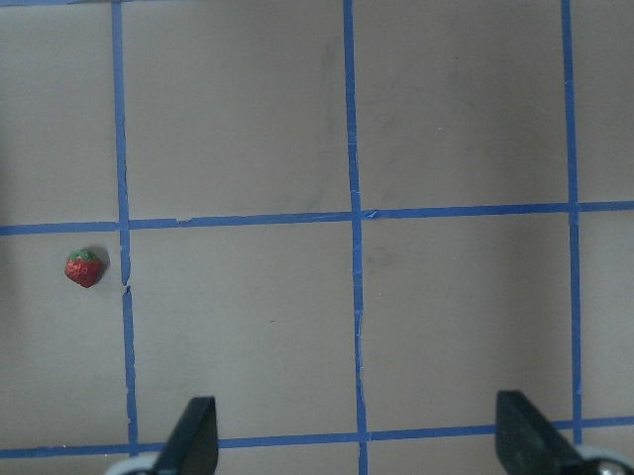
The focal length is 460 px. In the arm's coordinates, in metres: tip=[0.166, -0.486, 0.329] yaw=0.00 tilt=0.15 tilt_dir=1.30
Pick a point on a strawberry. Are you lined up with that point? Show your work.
Strawberry: pixel (82, 269)
Going straight down, the gripper lands at: (321, 306)
Offset right in the picture ≈ -0.236 m
Offset up in the picture ≈ 0.045 m
Picture right, in the arm's axes = (cos(yaw), sin(yaw)) = (cos(0.00), sin(0.00)) = (1.000, 0.000)
Picture up, in the arm's axes = (-sin(yaw), cos(yaw)) = (0.000, 1.000)
Move = offset right × picture right + offset up × picture up = -0.236 × (1.000, 0.000) + 0.045 × (0.000, 1.000) = (-0.236, 0.045) m
New position = tip + move = (0.166, -0.486) + (-0.236, 0.045) = (-0.070, -0.441) m
Distance to move = √((-0.236)² + 0.045²) = 0.240 m
Lined up (within 0.02 m)? 0.240 ≥ 0.02, so no
